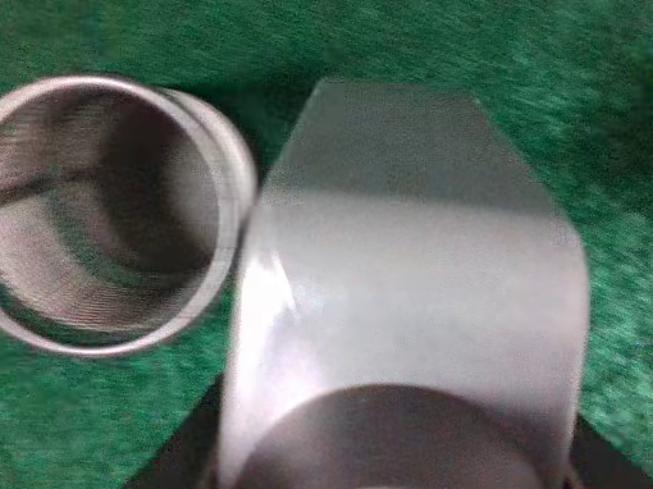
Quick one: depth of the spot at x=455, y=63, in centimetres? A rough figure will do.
around 32 centimetres
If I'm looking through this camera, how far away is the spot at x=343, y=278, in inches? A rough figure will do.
around 3 inches
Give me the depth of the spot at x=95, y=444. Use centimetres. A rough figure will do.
around 11 centimetres
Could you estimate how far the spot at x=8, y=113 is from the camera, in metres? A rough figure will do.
around 0.24 metres
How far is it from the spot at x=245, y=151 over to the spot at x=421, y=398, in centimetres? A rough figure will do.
around 24 centimetres
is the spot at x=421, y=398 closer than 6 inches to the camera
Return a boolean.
true
